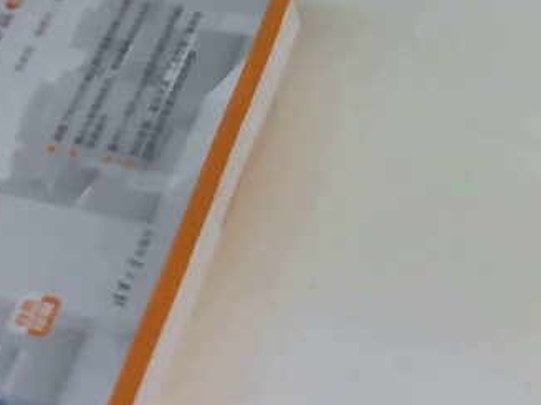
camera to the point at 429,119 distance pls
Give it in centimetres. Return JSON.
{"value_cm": 43.9}
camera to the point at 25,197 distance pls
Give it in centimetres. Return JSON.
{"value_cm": 38.5}
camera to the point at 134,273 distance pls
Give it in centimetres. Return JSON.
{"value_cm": 36.1}
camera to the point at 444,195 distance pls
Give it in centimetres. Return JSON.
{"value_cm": 41.7}
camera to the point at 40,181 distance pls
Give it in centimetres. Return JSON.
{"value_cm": 38.9}
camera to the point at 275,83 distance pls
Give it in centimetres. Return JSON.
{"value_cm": 42.2}
